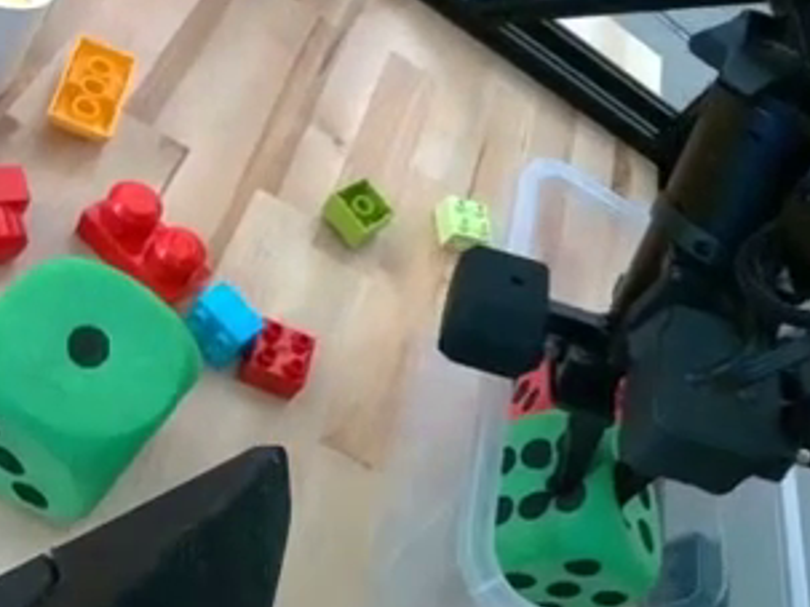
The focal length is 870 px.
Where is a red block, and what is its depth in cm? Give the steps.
Position in the image: (143, 247)
Edges: (103, 200), (192, 289)
Apparent size = √((192 − 103)² + (289 − 200)²) = 126 px
True size ≈ 6.0 cm
Distance from the camera = focal length × true size ÷ apparent size = 870 × 6.0 ÷ 126 = 41.4 cm
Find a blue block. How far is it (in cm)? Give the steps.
Position in the image: (225, 322)
Edges: (196, 297), (244, 351)
Apparent size = √((244 − 196)² + (351 − 297)²) = 72 px
True size ≈ 3.6 cm
Distance from the camera = focal length × true size ÷ apparent size = 870 × 3.6 ÷ 72 = 43.5 cm
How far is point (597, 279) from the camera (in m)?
0.520
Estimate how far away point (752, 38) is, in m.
0.317
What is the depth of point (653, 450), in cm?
29.9
